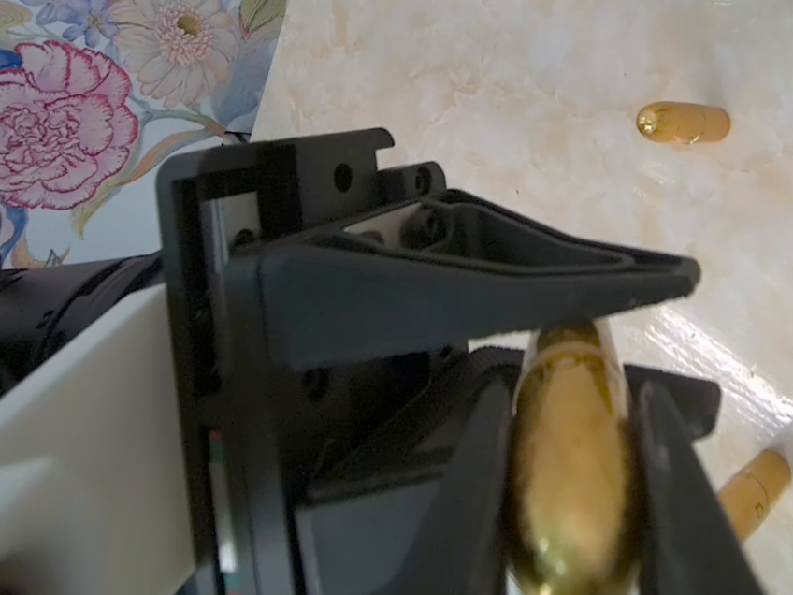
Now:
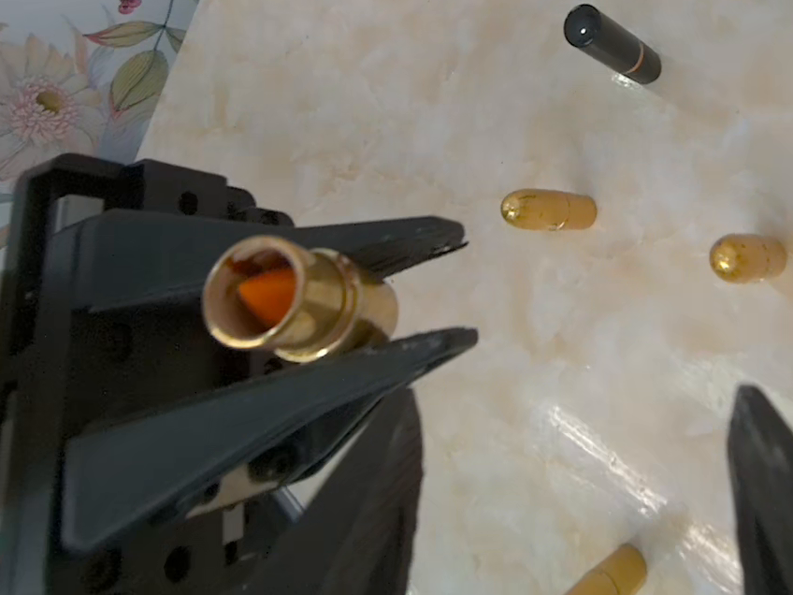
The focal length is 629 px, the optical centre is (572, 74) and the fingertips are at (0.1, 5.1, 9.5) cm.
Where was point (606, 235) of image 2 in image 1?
[741, 147]
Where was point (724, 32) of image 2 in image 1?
out of view
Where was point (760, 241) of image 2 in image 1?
out of view
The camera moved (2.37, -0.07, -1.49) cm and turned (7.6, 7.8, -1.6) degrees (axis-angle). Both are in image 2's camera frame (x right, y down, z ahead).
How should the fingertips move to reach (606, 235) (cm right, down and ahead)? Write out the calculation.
Same point in image 1: (741, 147)
Lens distortion: small
With the camera's turn undone = (741, 147) rotated by (-7.6, -7.8, 1.6) degrees = (652, 234)
Disparity in x = 652 − 606 = 46 px
Pixels from centre = 652 − 572 = 80 px
Depth = (focal length × move right − pixels from centre × move ahead) ÷ disparity = (629 × 2.37 − 80 × (-1.49)) ÷ 46 = (1490.73 − (-119.2)) ÷ 46 = 1609.93 ÷ 46 = 35.0 cm
Right of the camera ≈ 1.9 cm
Down from the camera ≈ 8.4 cm
From the fingertips = (right, down, depth) − fingertips = (1.9, 8.4, 35.0) − (0.1, 5.1, 9.5) = (1.8, 3.3, 25.5) cm
Between the fingers? no
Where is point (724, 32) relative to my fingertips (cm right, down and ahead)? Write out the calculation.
Same point in image 1: out of view, so can't triangulate
Estimated depth ≈ 33.4 cm
Right of the camera = (x − centre x) × depth ÷ focal length = (724 − 572) × 33.4 ÷ 629 = 8.1 cm
Down from the camera = (y − centre y) × depth ÷ focal length = (32 − 74) × 33.4 ÷ 629 = -2.2 cm
From the fingertips = (right, down, depth) − fingertips = (8.1, -2.2, 33.4) − (0.1, 5.1, 9.5) = (8.0, -7.3, 23.9) cm
Between the fingers? no
